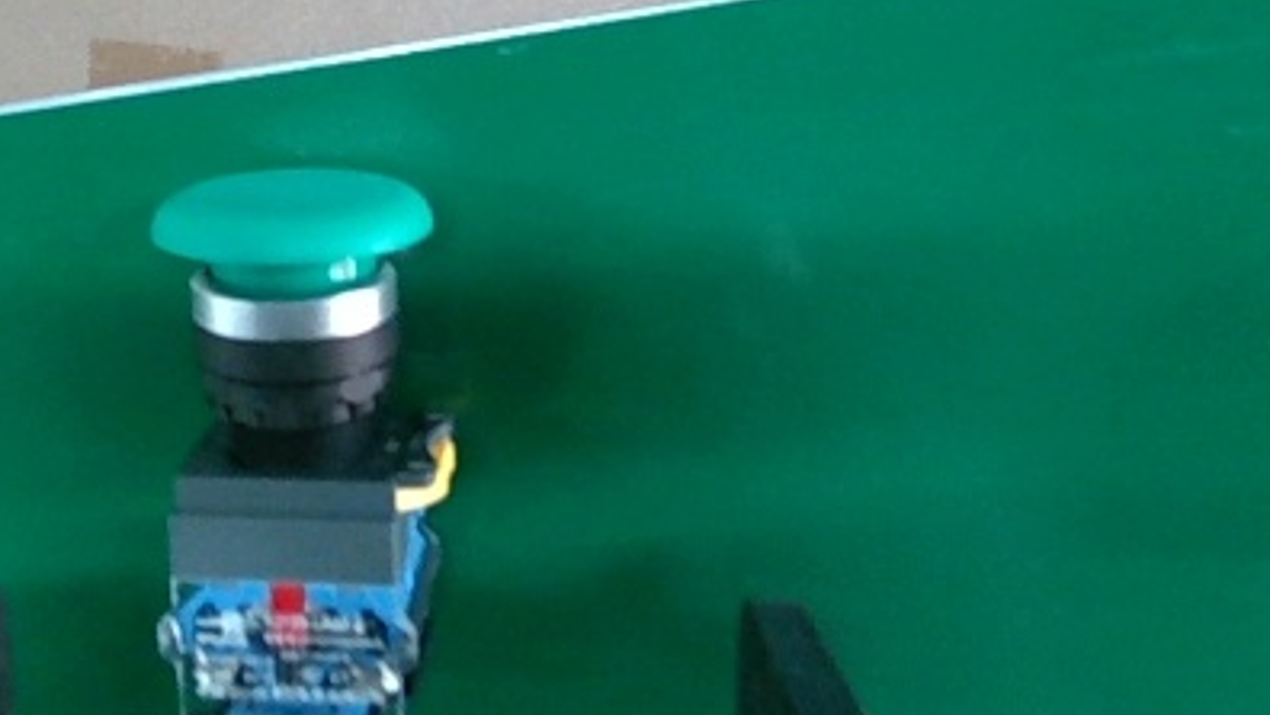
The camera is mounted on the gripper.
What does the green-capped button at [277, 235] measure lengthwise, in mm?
about 42 mm

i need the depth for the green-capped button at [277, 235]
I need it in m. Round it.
about 0.18 m

